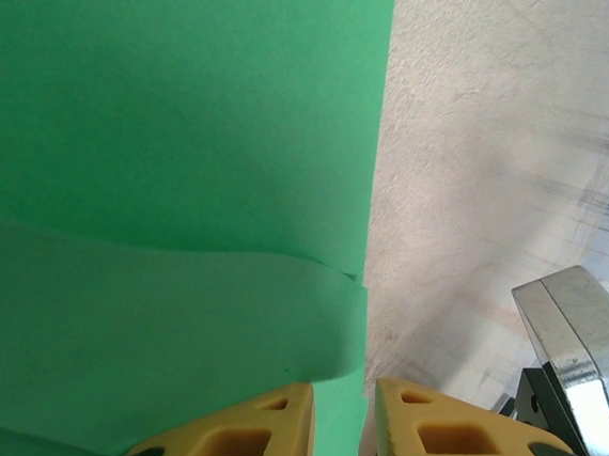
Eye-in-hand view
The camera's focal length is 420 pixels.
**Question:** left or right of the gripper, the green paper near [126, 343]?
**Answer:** left

